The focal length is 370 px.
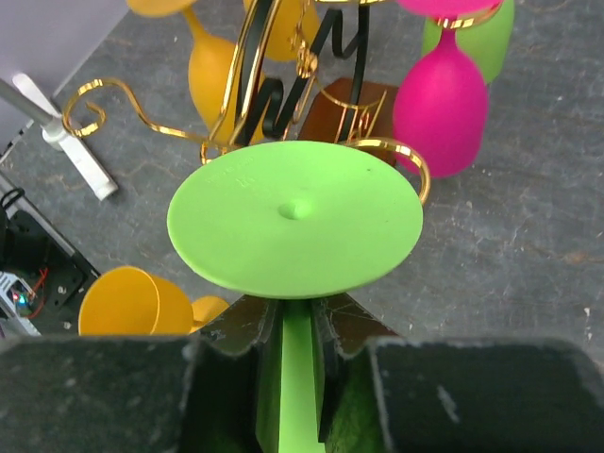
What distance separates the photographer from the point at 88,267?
547mm

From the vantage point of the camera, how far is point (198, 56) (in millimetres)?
326

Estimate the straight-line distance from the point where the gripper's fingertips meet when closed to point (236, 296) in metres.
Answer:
0.347

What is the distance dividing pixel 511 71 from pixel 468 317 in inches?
12.80

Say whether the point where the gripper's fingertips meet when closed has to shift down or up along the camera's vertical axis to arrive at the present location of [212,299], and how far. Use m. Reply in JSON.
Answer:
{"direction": "down", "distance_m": 0.077}

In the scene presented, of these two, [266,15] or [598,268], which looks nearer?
[266,15]

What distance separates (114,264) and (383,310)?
38.8 cm

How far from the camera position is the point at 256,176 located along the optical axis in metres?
0.123

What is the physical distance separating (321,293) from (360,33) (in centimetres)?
40.0

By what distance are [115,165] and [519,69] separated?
1.992 feet

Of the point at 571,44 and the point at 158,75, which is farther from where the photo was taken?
the point at 158,75

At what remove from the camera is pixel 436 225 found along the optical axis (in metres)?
0.443

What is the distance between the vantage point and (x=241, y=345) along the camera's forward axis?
6.9 cm

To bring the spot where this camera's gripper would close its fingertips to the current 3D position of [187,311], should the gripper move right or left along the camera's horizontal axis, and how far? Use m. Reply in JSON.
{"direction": "left", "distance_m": 0.107}

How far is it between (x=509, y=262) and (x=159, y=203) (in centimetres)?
47.3

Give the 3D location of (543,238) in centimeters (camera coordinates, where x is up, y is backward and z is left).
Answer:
(-1.2, -41.0, -27.1)

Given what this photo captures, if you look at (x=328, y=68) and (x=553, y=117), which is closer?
(x=553, y=117)

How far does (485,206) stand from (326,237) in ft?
1.296

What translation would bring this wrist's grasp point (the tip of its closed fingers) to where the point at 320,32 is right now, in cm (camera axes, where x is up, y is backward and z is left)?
(18.3, -16.2, -1.8)

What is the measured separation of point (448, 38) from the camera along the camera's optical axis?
0.256m

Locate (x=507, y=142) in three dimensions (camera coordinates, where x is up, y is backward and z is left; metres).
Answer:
(0.106, -0.451, -0.254)

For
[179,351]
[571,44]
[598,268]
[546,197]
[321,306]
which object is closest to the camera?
[179,351]

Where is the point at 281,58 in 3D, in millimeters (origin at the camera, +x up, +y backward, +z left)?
(214, -465, 25)

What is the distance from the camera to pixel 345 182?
12.0 cm

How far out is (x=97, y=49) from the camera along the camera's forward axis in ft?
2.272

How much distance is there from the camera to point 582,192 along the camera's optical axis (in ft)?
1.356

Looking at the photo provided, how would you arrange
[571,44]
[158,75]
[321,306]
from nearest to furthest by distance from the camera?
1. [321,306]
2. [571,44]
3. [158,75]
